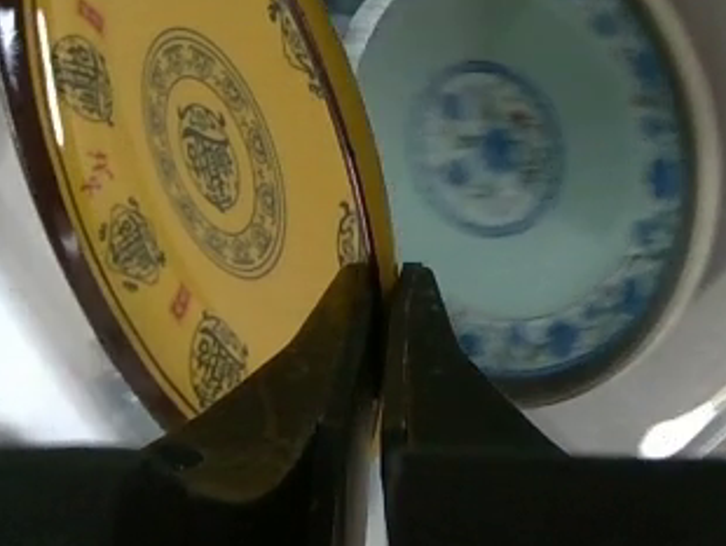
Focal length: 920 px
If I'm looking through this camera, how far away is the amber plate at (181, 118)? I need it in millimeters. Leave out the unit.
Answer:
191
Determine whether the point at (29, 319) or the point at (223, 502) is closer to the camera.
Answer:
point at (223, 502)
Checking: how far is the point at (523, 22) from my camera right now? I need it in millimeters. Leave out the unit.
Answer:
245
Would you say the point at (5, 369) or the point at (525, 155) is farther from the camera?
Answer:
point at (5, 369)
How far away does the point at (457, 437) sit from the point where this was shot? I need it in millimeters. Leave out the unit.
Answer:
81
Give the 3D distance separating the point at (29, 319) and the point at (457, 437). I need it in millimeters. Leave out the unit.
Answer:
482
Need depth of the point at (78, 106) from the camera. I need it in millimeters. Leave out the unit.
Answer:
210
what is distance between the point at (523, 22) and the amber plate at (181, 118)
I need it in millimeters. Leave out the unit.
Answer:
104
